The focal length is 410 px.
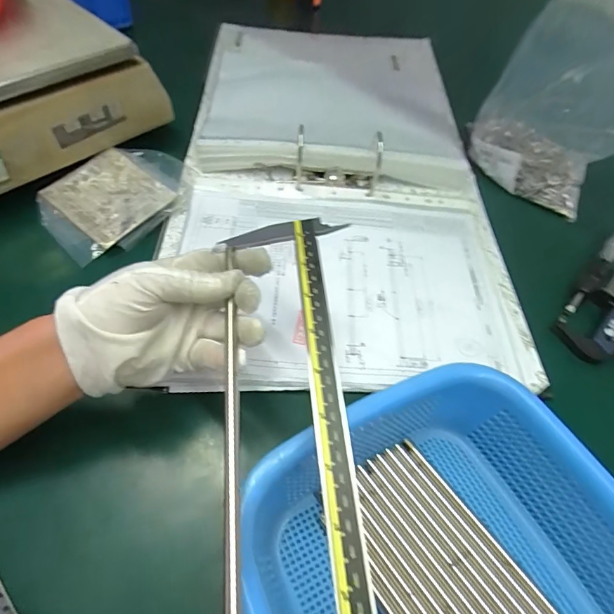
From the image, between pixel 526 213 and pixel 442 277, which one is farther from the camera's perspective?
pixel 526 213

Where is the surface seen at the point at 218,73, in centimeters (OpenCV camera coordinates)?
(-11.7, -30.6, 53.7)

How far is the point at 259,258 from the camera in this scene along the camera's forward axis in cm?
27.5

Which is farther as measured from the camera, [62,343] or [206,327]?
[206,327]

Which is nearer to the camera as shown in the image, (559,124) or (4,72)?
(4,72)

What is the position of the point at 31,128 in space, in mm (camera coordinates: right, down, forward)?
(-246, -159, 365)

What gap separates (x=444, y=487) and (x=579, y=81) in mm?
425

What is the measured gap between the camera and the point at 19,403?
0.24 meters

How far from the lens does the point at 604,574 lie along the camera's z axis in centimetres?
25.7

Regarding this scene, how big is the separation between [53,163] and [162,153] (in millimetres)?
103

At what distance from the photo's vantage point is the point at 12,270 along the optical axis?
16.59 inches

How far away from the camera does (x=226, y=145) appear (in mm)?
438

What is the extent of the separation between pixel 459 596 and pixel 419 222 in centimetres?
32.3

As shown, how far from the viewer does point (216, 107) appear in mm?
496

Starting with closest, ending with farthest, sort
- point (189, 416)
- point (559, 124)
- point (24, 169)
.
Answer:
point (189, 416), point (24, 169), point (559, 124)

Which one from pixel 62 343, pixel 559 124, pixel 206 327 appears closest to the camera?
pixel 62 343

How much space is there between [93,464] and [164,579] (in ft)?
0.31

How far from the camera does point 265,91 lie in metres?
0.51

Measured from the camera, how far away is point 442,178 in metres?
0.47

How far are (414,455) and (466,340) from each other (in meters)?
0.11

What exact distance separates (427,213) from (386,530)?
313mm

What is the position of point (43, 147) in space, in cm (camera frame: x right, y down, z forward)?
(-24.6, -15.0, 38.3)

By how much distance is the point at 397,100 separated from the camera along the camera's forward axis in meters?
0.51
